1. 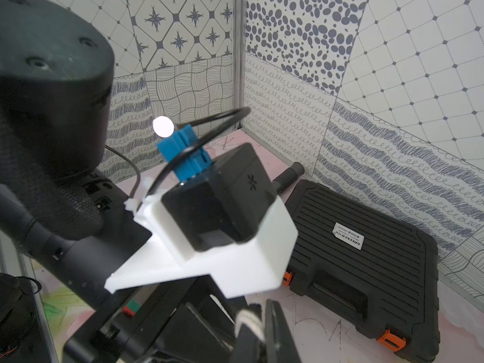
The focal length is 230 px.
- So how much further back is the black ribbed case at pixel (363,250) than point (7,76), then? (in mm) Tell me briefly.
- 418 millimetres, approximately.
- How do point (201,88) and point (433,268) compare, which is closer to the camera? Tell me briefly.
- Point (433,268).
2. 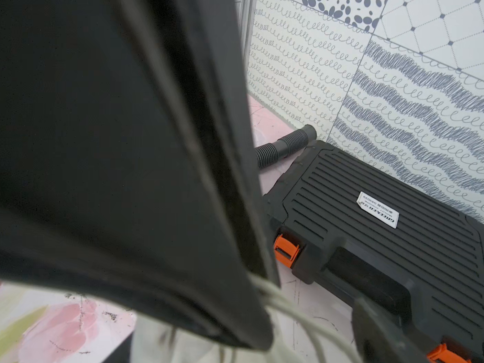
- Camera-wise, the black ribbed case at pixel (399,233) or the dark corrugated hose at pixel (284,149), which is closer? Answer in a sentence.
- Pretty sure it's the black ribbed case.
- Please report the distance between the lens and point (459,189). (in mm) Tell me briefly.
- 414 millimetres.
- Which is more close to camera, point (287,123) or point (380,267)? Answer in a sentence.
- Point (380,267) is in front.
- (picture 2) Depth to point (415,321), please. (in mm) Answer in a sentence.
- It's 262 millimetres away.
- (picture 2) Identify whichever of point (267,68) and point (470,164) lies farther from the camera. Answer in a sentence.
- That would be point (267,68).
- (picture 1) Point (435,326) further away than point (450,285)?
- no
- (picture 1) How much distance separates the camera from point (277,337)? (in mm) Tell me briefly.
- Approximately 71 millimetres.
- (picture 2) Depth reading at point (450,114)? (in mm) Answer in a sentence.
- I'd say 391 millimetres.
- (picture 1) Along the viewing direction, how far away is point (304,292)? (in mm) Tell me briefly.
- Somewhere near 476 millimetres.
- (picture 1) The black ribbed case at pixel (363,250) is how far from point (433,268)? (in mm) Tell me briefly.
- Somewhere around 155 millimetres.
